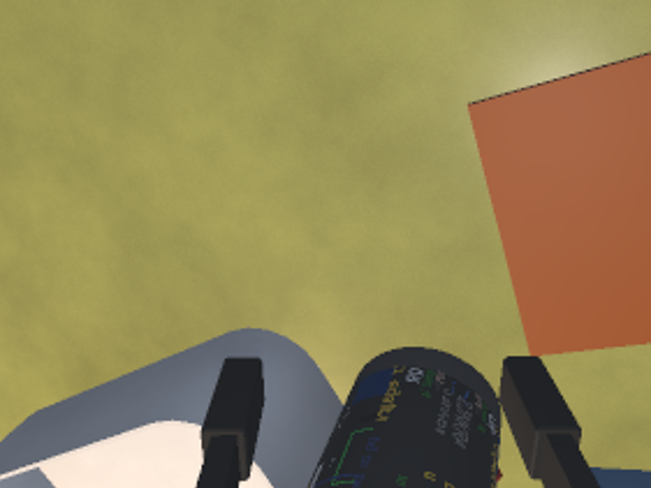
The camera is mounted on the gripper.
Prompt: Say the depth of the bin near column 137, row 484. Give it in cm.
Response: 34.8

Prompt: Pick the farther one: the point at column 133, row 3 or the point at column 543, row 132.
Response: point at column 133, row 3

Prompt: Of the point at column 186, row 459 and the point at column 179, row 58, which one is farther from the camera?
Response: point at column 186, row 459

